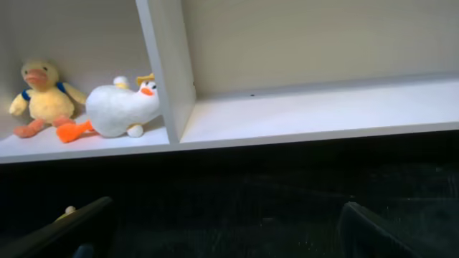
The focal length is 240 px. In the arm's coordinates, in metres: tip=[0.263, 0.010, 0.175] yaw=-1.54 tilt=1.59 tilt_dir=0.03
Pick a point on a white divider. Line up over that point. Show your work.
White divider: at (166, 68)
Spot straight below the gripper: below the picture
Error right in the picture ~ -0.080 m
Error up in the picture ~ 0.224 m
Picture right, in the arm's axes = (cos(yaw), sin(yaw)) = (cos(-1.54), sin(-1.54)) = (0.031, -1.000)
Picture up, in the arm's axes = (-sin(yaw), cos(yaw)) = (1.000, 0.031)
Move = error right * picture right + error up * picture up = -0.080 * (0.031, -1.000) + 0.224 * (1.000, 0.031) = (0.222, 0.087) m
Goal = tip + move = (0.263, 0.010) + (0.222, 0.087) = (0.485, 0.097) m
Length of the move = sqrt(0.222**2 + 0.087**2) = 0.238 m
Already lined up (within 0.02 m)? 0.238 >= 0.02, so no
